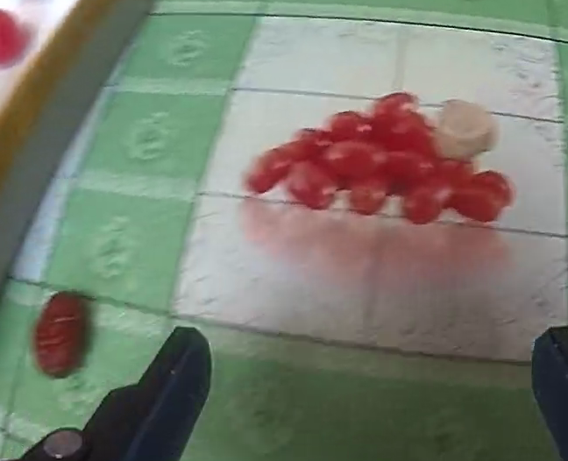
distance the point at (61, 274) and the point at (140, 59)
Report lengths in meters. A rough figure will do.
0.10 meters
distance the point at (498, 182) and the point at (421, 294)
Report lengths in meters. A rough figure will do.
0.05 meters
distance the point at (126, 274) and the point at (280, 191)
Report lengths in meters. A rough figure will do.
0.06 meters
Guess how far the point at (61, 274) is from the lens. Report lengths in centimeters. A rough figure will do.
20 centimeters
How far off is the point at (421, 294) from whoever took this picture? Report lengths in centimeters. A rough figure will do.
17 centimeters
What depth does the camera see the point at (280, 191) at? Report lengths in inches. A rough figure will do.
8 inches
